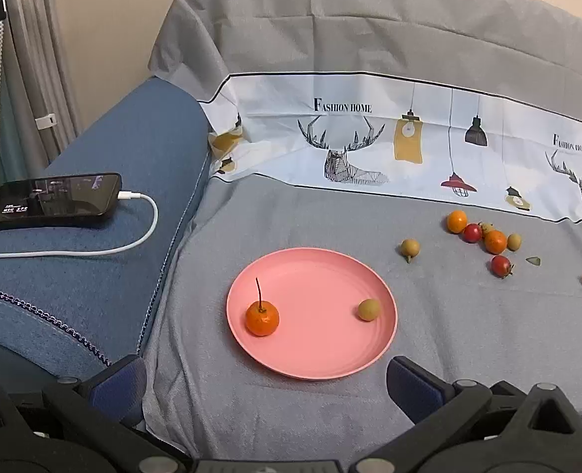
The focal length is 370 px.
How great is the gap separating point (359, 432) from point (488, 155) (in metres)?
0.686

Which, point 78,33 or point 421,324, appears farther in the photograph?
point 78,33

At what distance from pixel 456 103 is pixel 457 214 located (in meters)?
0.315

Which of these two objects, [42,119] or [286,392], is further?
[42,119]

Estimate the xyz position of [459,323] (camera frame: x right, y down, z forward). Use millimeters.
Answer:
(221, 108, 435)

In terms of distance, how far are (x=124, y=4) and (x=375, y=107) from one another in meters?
0.702

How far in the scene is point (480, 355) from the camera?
0.394 metres

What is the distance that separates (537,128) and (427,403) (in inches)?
35.27

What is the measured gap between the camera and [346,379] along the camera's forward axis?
373mm

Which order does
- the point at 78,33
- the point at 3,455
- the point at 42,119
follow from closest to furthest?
the point at 3,455, the point at 42,119, the point at 78,33

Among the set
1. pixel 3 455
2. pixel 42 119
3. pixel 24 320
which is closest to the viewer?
pixel 3 455

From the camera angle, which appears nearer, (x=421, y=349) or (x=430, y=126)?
(x=421, y=349)

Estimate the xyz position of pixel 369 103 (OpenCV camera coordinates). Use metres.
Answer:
(0.165, -0.280, 0.728)

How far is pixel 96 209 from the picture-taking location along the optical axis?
12.45 inches

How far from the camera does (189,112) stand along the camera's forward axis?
2.014 feet

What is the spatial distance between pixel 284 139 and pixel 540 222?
1.844 ft

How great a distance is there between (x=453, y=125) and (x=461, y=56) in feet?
0.538

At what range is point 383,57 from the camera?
689 millimetres

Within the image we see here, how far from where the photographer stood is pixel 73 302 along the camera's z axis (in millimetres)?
266

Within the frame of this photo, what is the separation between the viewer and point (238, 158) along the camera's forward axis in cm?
73.0

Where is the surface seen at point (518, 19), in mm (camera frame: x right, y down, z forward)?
(534, -519, 630)

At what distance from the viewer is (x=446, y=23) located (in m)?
0.652

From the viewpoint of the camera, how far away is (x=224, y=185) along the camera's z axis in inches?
25.78
